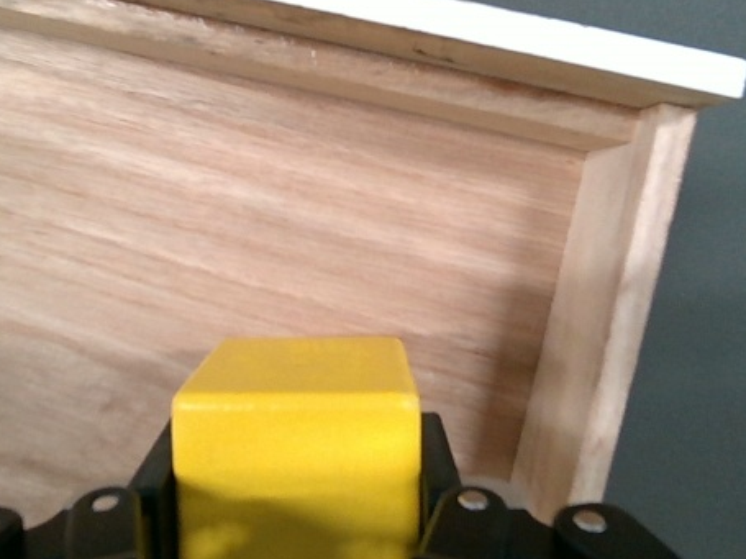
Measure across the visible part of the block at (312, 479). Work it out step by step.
Real size ≈ 4.7 cm
Endpoints: (177, 479), (418, 479)
Apparent size = 418 - 177 = 241 px
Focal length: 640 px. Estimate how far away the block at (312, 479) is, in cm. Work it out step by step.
Depth = focal length * real size / apparent size = 640 * 4.7 / 241 = 12.5 cm
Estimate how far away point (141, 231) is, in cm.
21.5
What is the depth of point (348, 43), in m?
0.166
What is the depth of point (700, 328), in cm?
31.8
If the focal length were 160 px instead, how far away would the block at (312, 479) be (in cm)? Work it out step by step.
Depth = focal length * real size / apparent size = 160 * 4.7 / 241 = 3.1 cm
